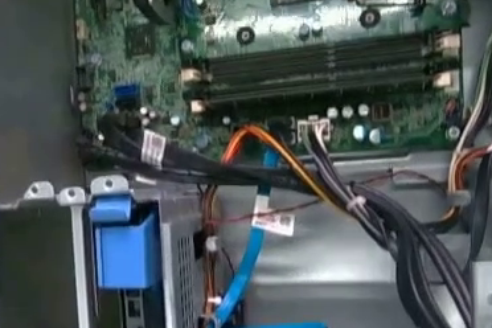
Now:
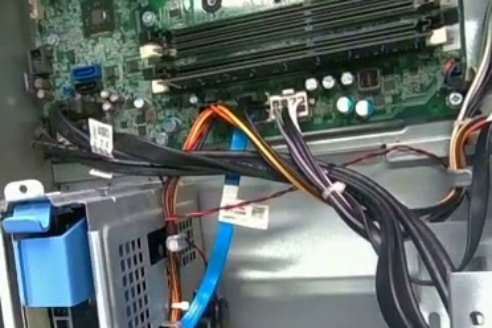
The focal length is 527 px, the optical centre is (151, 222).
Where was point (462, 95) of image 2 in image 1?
[460, 130]
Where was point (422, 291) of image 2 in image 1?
[434, 289]
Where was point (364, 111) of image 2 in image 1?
[376, 139]
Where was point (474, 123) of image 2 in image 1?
[471, 153]
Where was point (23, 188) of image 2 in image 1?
[108, 182]
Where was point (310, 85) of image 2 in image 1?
[331, 113]
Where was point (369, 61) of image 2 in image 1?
[382, 96]
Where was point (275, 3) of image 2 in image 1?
[302, 41]
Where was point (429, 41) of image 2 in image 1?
[435, 83]
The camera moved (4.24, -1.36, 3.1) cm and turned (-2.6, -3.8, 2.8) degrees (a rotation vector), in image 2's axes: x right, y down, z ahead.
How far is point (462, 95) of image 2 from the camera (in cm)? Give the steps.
In image 1: (460, 130)
Lens distortion: small
With the camera's turn undone = (460, 130) rotated by (2.6, 3.8, -2.8) degrees = (507, 84)
Disparity in x = 507 − 462 = 45 px
Pixels from centre = 507 − 151 = 356 px
Depth = (focal length × move right − pixels from centre × move ahead) / disparity = (527 × 4.24 − 356 × 3.1) / 45 = (2234.48 − 1103.6) / 45 = 1130.88 / 45 = 25.1 cm
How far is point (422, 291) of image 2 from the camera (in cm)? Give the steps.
In image 1: (434, 289)
Lens distortion: small
With the camera's turn undone = (434, 289) rotated by (2.6, 3.8, -2.8) degrees = (482, 252)
Disparity in x = 482 − 422 = 60 px
Pixels from centre = 482 − 151 = 331 px
Depth = (focal length × move right − pixels from centre × move ahead) / disparity = (527 × 4.24 − 331 × 3.1) / 60 = (2234.48 − 1026.1) / 60 = 1208.38 / 60 = 20.1 cm
